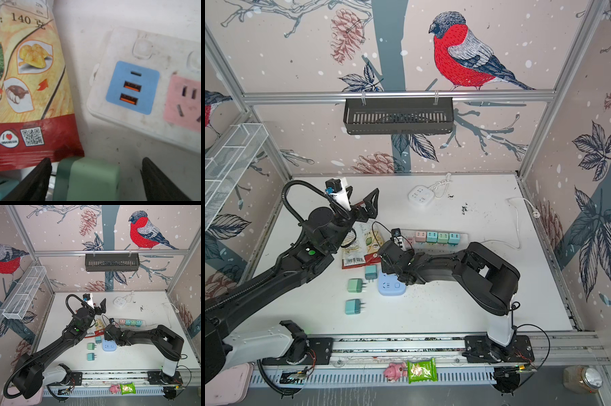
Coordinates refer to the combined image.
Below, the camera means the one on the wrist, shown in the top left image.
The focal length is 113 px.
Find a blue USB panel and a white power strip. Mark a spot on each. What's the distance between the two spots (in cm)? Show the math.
Blue USB panel: pixel (132, 87), depth ≈ 8.8 cm
White power strip: pixel (159, 57), depth ≈ 9.0 cm
Offset in the image plane ≈ 3.2 cm
Depth offset = 9.0 - 8.8 = 0.2 cm
Straight-line distance = √(offset in the image plane² + depth offset²) = √(3.2² + 0.2²) = 3.2 cm
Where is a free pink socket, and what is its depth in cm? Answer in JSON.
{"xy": [192, 104], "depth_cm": 7.9}
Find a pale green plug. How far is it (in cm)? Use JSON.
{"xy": [89, 177], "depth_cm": 8.1}
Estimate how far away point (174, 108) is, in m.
0.080
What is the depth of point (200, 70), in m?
0.084
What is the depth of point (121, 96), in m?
0.087
